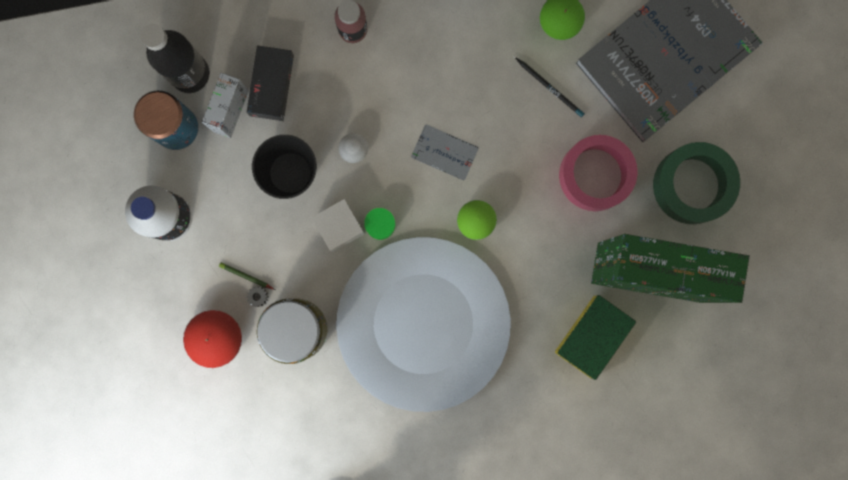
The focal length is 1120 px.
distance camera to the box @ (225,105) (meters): 1.55
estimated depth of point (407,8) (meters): 1.65
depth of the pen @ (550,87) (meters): 1.64
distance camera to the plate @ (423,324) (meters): 1.62
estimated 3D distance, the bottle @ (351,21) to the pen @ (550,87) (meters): 0.31
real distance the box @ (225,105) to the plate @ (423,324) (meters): 0.42
